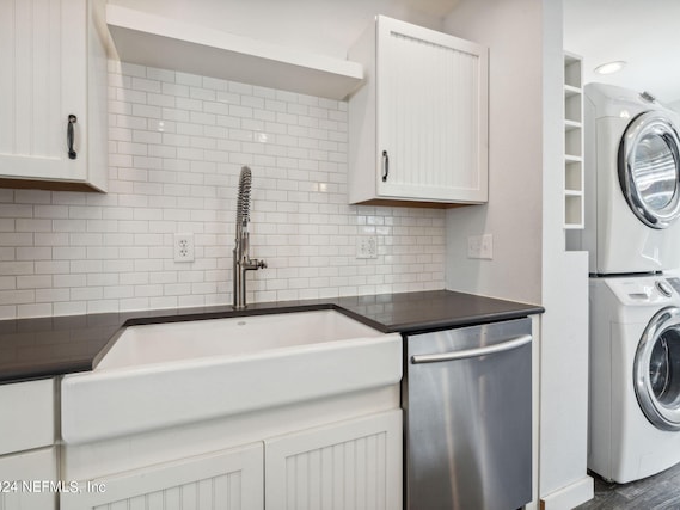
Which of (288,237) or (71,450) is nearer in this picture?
(71,450)

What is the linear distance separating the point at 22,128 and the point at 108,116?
0.40 metres

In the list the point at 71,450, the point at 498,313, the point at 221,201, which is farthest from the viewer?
the point at 221,201

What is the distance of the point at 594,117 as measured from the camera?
1.79m

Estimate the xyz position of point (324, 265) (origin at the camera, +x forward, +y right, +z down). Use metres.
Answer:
(1.84, -0.08, 0.06)

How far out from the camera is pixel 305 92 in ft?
5.82

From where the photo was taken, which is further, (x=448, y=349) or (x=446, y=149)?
(x=446, y=149)

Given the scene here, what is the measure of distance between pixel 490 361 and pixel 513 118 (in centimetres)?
112

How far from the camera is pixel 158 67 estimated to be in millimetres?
1537

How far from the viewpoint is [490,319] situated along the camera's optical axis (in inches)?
53.2

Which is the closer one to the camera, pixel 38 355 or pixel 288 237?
pixel 38 355

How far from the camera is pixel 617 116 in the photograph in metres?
1.75

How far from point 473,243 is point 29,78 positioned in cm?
190

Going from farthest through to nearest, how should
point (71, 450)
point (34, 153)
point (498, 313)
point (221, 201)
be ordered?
point (221, 201)
point (498, 313)
point (34, 153)
point (71, 450)

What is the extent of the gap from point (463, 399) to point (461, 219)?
106 centimetres

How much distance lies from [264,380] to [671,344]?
2.29 m

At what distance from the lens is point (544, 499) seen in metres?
1.51

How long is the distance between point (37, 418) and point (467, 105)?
1961 mm

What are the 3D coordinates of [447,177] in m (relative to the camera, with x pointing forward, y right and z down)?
(1.72, 0.53, -0.38)

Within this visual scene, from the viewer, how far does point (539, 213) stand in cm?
151

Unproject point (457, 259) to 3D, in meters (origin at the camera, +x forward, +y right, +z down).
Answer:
(2.03, 0.68, 0.03)

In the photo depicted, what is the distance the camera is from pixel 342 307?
5.09ft

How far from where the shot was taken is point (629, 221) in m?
1.75
